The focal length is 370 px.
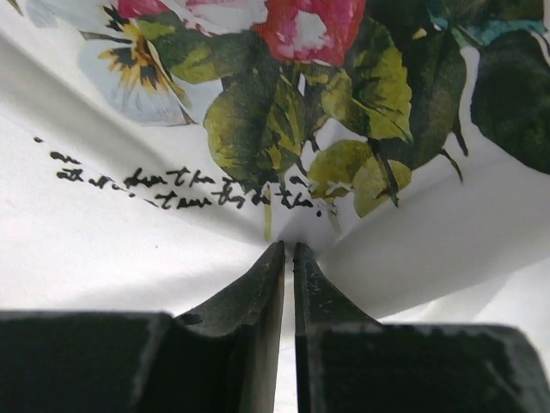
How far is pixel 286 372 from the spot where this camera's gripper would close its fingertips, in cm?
8.5

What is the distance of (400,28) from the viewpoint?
3.94 inches

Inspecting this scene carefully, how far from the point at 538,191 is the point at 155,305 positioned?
0.582 feet

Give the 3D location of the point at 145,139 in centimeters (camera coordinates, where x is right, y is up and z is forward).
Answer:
(-4.6, 2.4, 13.5)

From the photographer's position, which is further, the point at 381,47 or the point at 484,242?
the point at 484,242

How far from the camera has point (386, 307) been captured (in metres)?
0.16

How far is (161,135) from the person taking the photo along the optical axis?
13.3 cm

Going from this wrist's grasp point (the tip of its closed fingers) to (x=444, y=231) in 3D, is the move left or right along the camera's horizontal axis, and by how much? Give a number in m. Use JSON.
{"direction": "right", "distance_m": 0.058}

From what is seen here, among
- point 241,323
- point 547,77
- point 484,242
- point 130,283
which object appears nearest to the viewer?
point 241,323

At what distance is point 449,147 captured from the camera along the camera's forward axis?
0.12 metres

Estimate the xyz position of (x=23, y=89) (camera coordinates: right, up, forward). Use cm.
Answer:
(-8.5, 3.9, 13.1)

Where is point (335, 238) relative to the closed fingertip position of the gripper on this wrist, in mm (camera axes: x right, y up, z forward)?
(18, 6, -3)

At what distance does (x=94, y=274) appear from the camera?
189 mm

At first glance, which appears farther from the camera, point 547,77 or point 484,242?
point 484,242

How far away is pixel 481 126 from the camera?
0.11 metres

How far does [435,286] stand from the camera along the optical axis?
0.15m

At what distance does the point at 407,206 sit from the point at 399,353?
0.11 meters

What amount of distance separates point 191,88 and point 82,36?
35 mm

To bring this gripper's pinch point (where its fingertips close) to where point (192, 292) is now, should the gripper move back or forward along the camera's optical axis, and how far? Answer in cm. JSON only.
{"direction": "forward", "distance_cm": 3.7}

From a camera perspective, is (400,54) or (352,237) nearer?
(400,54)

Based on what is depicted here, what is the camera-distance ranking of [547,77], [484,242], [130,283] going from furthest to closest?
[130,283], [484,242], [547,77]

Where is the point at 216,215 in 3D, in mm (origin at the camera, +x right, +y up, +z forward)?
(-23, -4, 152)

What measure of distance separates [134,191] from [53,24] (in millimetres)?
60

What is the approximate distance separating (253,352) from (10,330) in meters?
0.04

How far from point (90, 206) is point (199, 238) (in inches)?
1.85

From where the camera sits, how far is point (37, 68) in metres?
0.13

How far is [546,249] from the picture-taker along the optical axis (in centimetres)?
13.0
